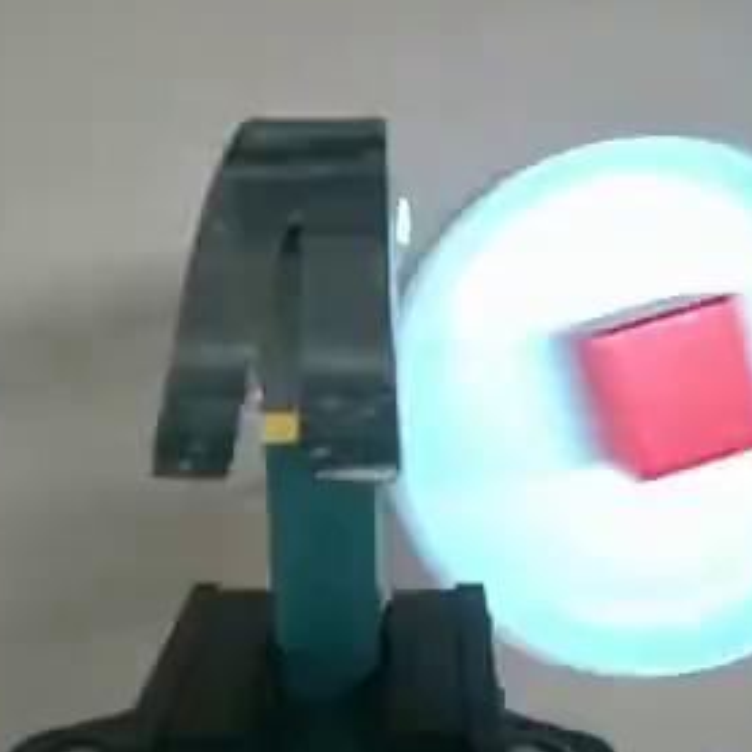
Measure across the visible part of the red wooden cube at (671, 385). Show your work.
True span ≈ 5.0 cm
Opposite edges: (651, 312), (694, 469)
Apparent span = sqrt((694 - 651)^2 + (469 - 312)^2) = 163 px
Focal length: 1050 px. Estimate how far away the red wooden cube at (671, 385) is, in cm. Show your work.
Distance from the camera = focal length * true span / apparent span = 1050 * 5.0 / 163 = 32.2 cm
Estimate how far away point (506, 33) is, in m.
0.372
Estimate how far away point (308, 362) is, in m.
0.113
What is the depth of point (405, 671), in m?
0.119
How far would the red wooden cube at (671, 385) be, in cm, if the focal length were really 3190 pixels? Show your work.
Distance from the camera = focal length * true span / apparent span = 3190 * 5.0 / 163 = 97.9 cm
